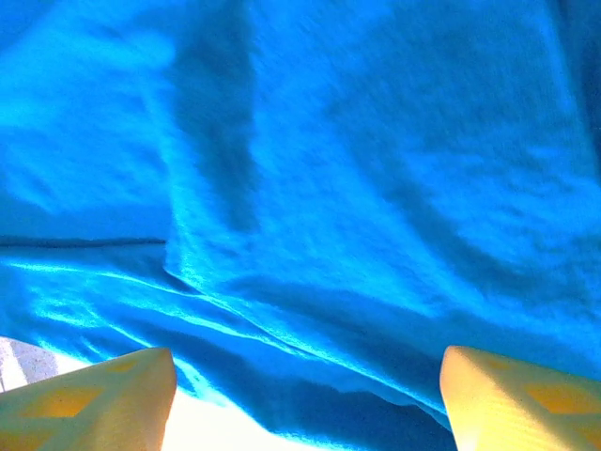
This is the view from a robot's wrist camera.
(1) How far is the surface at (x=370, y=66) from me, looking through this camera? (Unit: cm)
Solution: 11.5 cm
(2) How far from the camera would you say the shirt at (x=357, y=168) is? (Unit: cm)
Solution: 12.9 cm
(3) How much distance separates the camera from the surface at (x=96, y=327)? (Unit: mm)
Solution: 278 mm
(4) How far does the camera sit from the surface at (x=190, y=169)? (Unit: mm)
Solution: 160 mm
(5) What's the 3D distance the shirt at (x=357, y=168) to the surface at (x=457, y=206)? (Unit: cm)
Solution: 3.6 cm
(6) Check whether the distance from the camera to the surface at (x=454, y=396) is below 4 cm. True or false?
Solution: False
